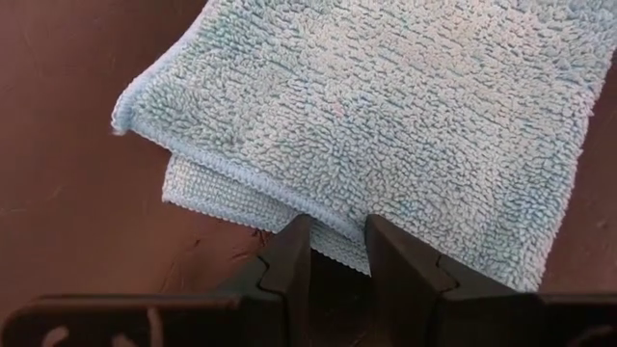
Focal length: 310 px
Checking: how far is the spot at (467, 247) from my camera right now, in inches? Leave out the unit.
4.3
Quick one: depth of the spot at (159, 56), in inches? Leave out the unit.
4.8
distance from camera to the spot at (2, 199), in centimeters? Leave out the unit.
11.2
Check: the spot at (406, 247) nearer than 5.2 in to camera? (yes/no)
Yes.
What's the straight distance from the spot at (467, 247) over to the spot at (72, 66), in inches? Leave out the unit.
6.4
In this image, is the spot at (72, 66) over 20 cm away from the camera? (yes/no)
No.
